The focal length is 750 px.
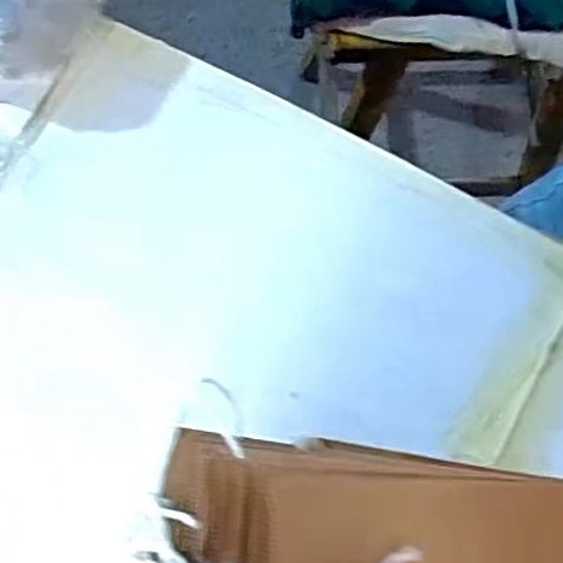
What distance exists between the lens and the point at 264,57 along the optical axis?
1167 mm

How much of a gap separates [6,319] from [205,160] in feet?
0.55

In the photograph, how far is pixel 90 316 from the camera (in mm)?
476

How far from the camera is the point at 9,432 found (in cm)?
46.2

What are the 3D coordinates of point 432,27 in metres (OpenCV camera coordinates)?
(0.150, -0.254, 0.748)

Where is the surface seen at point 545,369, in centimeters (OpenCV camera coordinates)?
(16.0, 5.3, 47.7)

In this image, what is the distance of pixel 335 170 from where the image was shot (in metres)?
0.50

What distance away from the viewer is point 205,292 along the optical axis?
478mm

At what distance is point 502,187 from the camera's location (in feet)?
3.58

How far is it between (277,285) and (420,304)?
91 mm

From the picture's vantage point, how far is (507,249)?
48.8cm

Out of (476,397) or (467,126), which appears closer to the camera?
(476,397)

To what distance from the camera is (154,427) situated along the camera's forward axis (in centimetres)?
46.8

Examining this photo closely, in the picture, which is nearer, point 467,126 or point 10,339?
point 10,339

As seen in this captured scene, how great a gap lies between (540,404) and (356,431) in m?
0.11

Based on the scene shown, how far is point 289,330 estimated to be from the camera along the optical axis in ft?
1.56

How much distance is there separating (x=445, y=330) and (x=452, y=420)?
5.5 centimetres

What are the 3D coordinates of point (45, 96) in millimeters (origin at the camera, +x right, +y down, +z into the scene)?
(-161, -126, 491)

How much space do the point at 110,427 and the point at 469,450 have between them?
21.9 cm

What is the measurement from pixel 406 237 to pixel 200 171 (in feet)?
0.46

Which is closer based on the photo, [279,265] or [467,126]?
[279,265]
